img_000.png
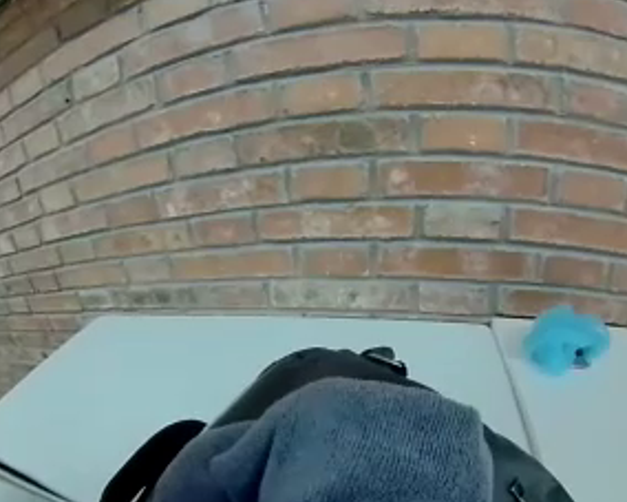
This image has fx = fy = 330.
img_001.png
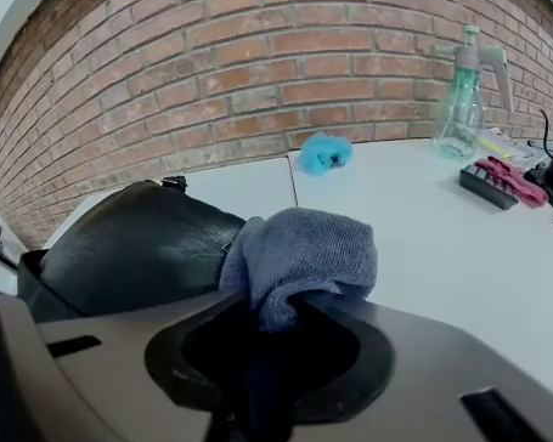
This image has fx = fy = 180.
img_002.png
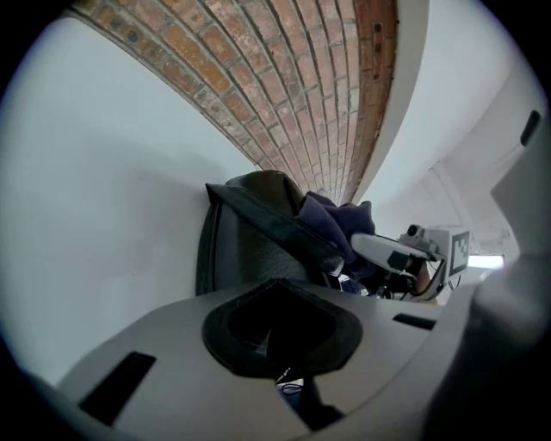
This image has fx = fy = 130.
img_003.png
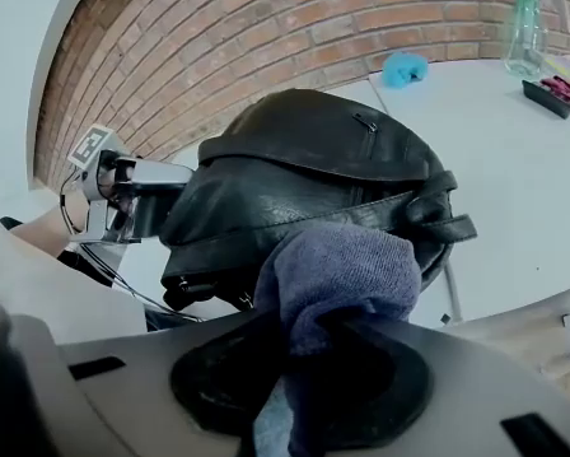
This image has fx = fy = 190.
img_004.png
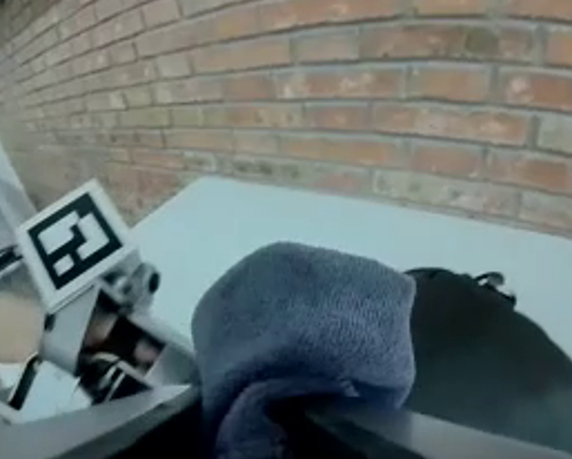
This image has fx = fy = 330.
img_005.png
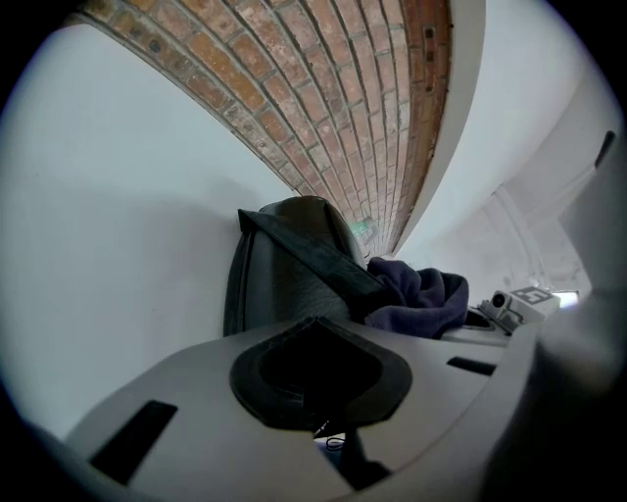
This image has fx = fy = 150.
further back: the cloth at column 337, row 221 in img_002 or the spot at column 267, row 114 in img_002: The spot at column 267, row 114 in img_002.
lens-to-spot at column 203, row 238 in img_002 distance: 15.9 centimeters.
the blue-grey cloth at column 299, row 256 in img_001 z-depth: 9.2 centimeters.
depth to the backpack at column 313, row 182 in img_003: 16.8 centimeters.
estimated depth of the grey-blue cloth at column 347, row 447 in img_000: 8.1 centimeters.
